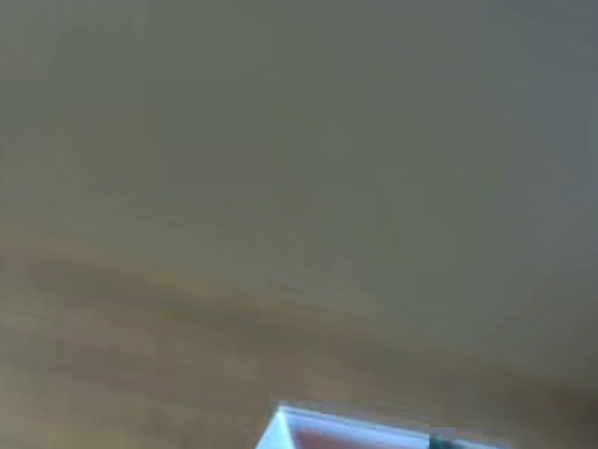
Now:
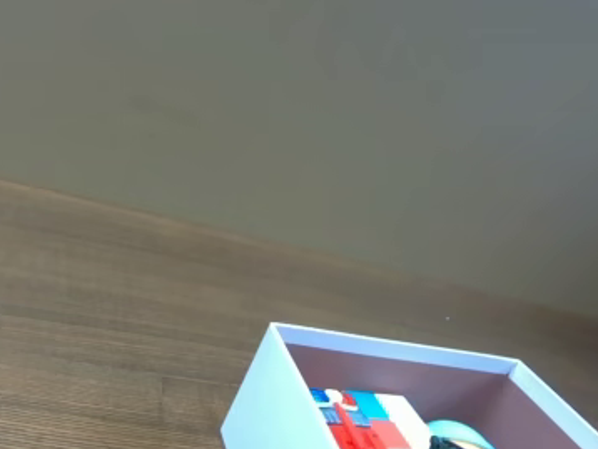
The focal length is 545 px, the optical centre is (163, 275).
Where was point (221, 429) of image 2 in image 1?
out of view
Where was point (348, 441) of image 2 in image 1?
out of view
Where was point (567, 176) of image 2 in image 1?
[586, 260]
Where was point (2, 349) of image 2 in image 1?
[49, 407]
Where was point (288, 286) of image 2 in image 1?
[307, 352]
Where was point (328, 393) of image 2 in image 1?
out of view
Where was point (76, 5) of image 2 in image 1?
[130, 93]
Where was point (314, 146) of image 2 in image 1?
[340, 221]
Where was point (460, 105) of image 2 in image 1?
[480, 192]
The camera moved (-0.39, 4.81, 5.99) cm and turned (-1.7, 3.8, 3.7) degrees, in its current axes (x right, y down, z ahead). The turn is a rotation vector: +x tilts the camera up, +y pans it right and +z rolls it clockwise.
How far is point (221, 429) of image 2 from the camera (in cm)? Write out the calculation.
Match in image 1: out of view, so can't triangulate
Depth ≈ 35.6 cm
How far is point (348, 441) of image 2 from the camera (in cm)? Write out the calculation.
Match in image 1: out of view, so can't triangulate
Depth ≈ 27.7 cm
